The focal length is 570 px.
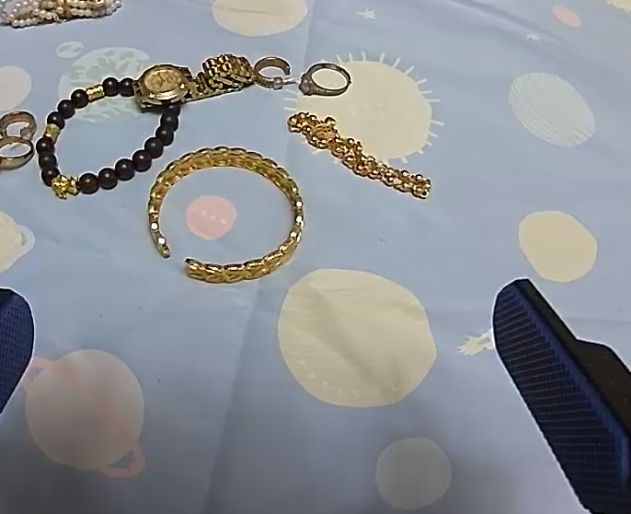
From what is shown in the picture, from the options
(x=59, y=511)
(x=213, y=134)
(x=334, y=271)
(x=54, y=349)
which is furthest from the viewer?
(x=213, y=134)

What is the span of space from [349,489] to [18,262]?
5.56 inches

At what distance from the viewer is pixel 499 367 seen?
0.620ft

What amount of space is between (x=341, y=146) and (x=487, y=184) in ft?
0.210

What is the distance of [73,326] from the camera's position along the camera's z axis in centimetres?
18.4

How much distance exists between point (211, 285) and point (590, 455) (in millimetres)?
145

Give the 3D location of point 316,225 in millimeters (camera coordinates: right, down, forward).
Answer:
(1, -12, 213)

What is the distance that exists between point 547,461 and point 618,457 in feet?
0.381

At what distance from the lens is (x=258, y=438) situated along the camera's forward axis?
0.173 m

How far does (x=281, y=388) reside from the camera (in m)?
0.182

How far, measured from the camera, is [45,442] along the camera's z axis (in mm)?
163

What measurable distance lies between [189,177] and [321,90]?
0.245 feet

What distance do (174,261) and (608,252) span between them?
0.172 m

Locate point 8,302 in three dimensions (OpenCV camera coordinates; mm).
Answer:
(-58, 11, 98)

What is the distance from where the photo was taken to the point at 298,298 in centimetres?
19.8

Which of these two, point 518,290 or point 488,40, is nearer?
point 518,290

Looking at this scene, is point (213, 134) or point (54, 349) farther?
point (213, 134)

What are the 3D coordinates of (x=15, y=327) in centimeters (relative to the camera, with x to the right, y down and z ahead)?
(-5.8, 1.6, 10.0)

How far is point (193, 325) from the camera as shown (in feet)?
0.622

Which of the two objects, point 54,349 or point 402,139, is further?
point 402,139

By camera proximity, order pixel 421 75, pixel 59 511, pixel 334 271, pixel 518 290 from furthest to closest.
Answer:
pixel 421 75 → pixel 334 271 → pixel 59 511 → pixel 518 290

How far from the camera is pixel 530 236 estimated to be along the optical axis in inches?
8.54

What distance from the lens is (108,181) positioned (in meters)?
0.211
